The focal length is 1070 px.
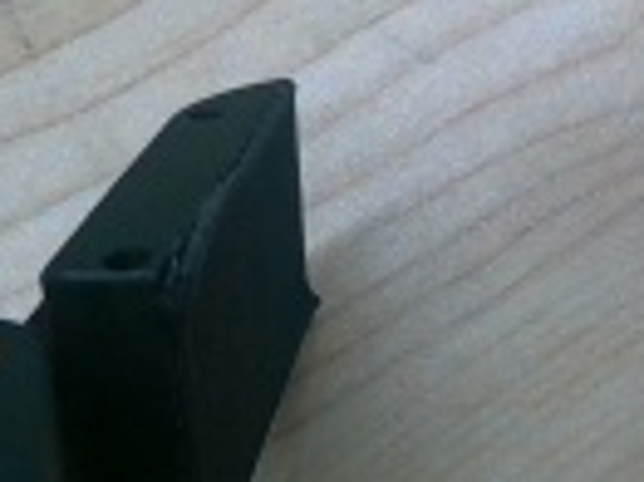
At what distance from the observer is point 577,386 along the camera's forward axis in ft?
0.331

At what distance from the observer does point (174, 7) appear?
12.7 cm

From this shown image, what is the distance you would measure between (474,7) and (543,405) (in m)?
0.047

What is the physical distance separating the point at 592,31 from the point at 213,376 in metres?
0.064

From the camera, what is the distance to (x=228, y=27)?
124 mm

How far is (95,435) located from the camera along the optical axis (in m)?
0.074

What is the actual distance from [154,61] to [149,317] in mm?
60

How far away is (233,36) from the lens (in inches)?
4.87

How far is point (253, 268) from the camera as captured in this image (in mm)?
83

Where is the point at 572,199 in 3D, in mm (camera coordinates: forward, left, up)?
(109, -26, 4)

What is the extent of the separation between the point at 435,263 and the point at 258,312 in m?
0.029

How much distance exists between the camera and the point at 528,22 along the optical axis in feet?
0.389

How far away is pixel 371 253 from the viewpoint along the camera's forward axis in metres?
0.110

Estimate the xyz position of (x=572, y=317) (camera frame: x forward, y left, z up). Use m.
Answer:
(0.104, -0.025, -0.008)

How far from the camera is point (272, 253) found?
87 mm

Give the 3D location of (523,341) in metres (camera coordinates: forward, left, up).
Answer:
(0.104, -0.020, -0.010)
